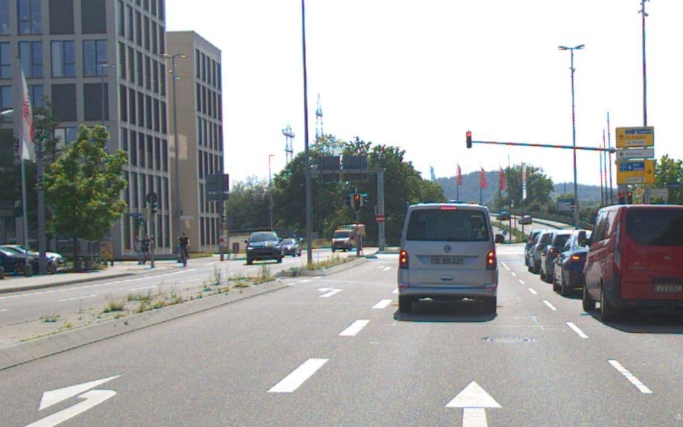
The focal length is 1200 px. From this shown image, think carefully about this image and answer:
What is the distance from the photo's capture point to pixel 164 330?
18114 millimetres

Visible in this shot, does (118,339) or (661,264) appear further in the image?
(661,264)

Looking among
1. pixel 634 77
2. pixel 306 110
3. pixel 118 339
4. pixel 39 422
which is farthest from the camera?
pixel 634 77

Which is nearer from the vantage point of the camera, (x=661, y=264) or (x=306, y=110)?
(x=661, y=264)

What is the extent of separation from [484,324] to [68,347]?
710 centimetres

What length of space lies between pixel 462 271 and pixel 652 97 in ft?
137

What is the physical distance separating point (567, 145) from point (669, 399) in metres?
51.9

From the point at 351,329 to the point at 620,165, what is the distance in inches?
1782

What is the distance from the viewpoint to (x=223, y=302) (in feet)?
80.6

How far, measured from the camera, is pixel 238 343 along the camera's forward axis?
16.0m

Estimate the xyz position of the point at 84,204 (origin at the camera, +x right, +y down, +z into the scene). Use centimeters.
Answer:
(-1263, -40, 6170)

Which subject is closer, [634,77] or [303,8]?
[303,8]

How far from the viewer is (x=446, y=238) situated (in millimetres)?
21596

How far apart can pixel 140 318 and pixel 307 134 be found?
2557 cm

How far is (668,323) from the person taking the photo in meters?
19.5

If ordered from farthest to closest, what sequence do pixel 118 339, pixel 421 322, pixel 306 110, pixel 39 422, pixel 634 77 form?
pixel 634 77 > pixel 306 110 > pixel 421 322 > pixel 118 339 > pixel 39 422

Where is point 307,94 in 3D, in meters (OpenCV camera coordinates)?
(-1.22, -4.10, 44.03)

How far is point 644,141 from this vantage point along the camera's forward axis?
2388 inches

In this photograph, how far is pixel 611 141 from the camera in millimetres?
60715

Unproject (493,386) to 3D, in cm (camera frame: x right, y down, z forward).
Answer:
(148, 162, 1171)

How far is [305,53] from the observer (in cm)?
4390

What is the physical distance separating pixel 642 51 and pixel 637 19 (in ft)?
5.11

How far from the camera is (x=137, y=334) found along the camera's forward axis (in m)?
17.4
